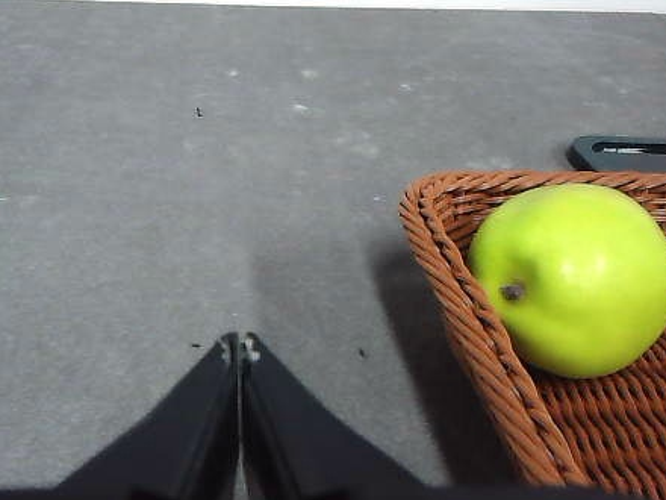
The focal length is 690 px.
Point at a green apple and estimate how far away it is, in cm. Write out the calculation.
Pixel: (572, 262)
Endpoints: (532, 189), (629, 362)
Apparent size = sqrt((629 - 532)^2 + (362 - 189)^2) = 198 px
Real size ≈ 7.1 cm
Depth = focal length * real size / apparent size = 690 * 7.1 / 198 = 24.7 cm
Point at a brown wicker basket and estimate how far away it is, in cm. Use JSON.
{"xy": [630, 429], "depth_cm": 25.7}
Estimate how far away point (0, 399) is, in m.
0.274
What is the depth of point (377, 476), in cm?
8.1
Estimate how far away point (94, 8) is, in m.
0.720
